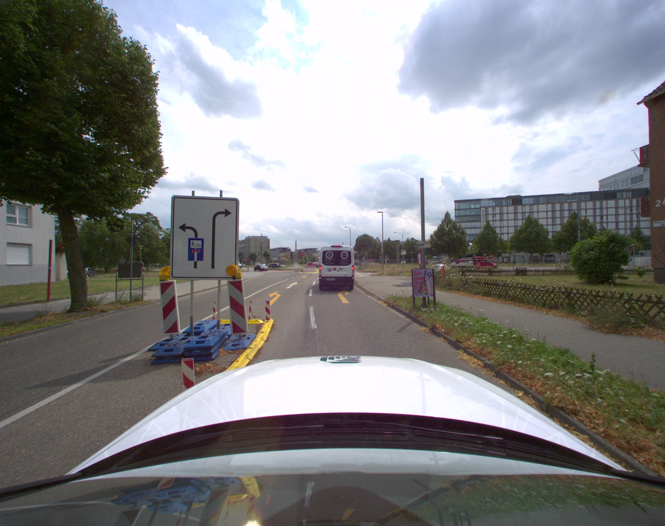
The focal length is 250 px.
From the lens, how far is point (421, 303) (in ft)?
25.5

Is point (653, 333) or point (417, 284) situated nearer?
point (653, 333)

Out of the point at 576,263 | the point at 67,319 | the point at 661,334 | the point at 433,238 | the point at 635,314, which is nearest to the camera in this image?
the point at 661,334

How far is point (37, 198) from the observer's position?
25.1 feet

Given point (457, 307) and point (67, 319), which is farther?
point (67, 319)

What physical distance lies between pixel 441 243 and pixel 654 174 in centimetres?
5422

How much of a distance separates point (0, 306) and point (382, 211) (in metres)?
26.7

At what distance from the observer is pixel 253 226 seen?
5127mm

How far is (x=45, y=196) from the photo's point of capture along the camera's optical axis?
7428 mm

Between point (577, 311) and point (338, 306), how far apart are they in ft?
21.3

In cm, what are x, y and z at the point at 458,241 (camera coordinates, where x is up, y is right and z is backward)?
(529, 3221, -6619)

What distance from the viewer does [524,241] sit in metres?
65.2

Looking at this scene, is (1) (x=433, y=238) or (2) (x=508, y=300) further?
(1) (x=433, y=238)

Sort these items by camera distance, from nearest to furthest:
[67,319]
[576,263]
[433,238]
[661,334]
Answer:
[661,334], [67,319], [576,263], [433,238]

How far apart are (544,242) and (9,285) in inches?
3334

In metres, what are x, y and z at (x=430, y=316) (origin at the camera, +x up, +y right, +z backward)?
(-1.33, 2.29, -6.12)

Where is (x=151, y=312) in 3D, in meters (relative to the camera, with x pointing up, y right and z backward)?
(-1.74, -6.45, -8.63)

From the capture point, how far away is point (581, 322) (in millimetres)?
5324

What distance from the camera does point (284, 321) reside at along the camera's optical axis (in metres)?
6.71

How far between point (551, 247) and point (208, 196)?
81.2m

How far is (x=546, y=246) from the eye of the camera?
61700 mm

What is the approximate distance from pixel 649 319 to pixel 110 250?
64663 mm

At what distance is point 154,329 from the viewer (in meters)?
6.23
